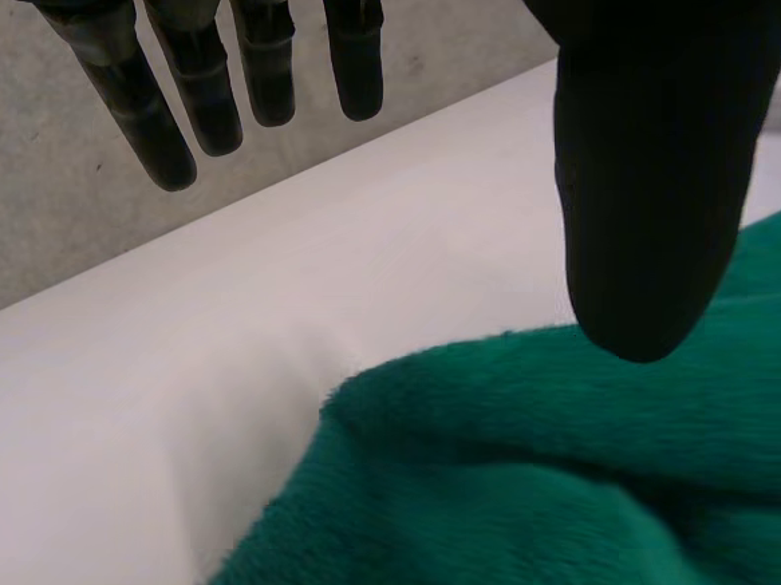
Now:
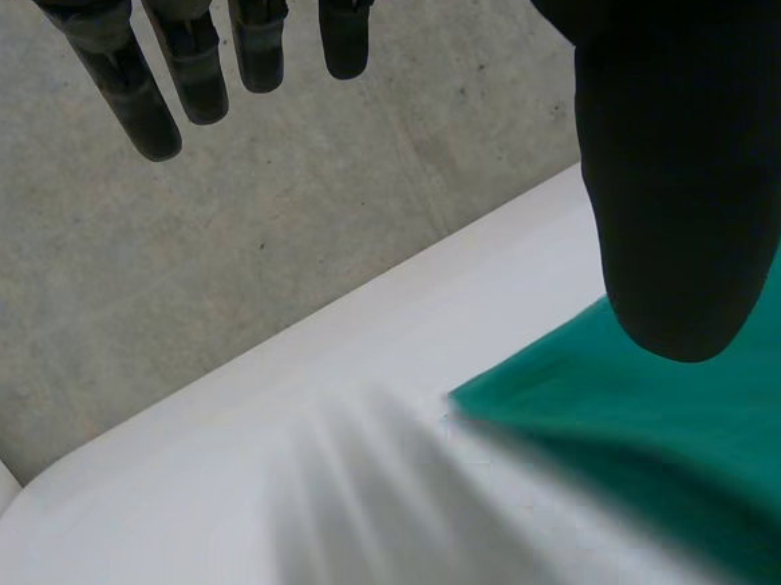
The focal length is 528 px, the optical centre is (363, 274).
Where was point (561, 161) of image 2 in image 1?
[414, 111]
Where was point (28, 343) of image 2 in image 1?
out of view
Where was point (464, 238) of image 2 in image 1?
[311, 179]
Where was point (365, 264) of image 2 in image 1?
[211, 194]
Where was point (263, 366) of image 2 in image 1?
[94, 292]
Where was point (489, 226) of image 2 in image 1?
[337, 170]
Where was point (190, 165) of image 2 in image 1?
[13, 67]
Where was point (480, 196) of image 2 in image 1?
[333, 137]
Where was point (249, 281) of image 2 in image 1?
[84, 202]
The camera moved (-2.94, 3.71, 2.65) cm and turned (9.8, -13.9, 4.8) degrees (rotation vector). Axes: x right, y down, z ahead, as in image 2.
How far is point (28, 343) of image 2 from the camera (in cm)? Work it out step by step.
Same point in image 1: out of view, so can't triangulate
Depth ~ 56.8 cm
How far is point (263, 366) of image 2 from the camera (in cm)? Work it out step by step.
Same point in image 1: (94, 292)
Lens distortion: small
Corrected for the turn = (94, 292) rotated by (-9.8, 13.9, -4.8) degrees = (242, 395)
Shift in y = 395 - 366 = 29 px
Pixels from centre = 395 - 274 = 121 px
Depth = (focal length * move down - pixels from centre * move ahead) / shift = (528 * 3.71 - 121 * 2.65) / 29 = (1958.88 - 320.65) / 29 = 1638.23 / 29 = 56.5 cm
